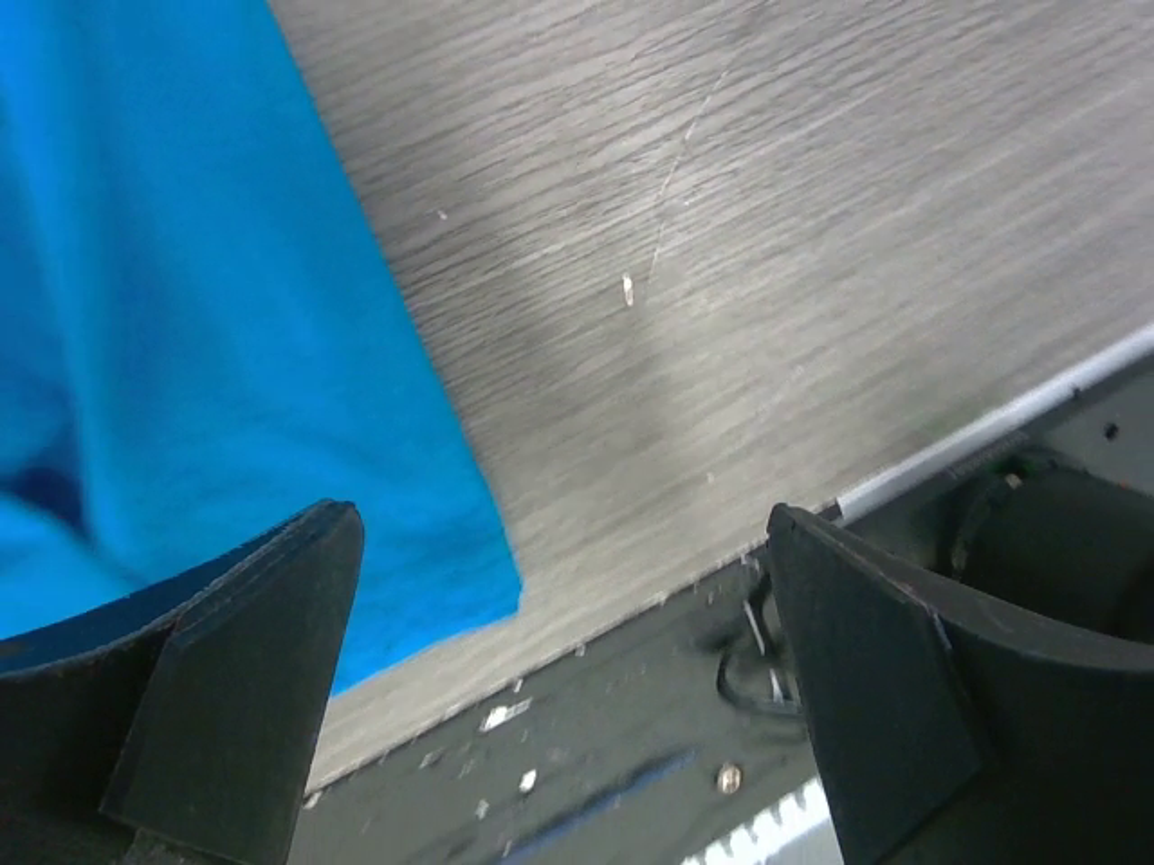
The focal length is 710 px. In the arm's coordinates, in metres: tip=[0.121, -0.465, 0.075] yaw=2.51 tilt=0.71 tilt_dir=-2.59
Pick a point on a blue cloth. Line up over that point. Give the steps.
Blue cloth: at (213, 364)
Going straight down, the gripper lands at: (503, 457)
Error right in the image: about -0.070 m
Error up in the image: about 0.030 m
Image right, in the arm's axes = (cos(yaw), sin(yaw)) = (cos(2.51), sin(2.51)) = (-0.807, 0.590)
Image up, in the arm's axes = (-sin(yaw), cos(yaw)) = (-0.590, -0.807)
Move = error right * image right + error up * image up = -0.070 * (-0.807, 0.590) + 0.030 * (-0.590, -0.807) = (0.039, -0.066) m
Goal = tip + move = (0.121, -0.465) + (0.039, -0.066) = (0.160, -0.531) m
Length of the move = sqrt(0.039^2 + (-0.066)^2) = 0.077 m
Lined up before moving (within 0.02 m)? 0.077 >= 0.02, so no
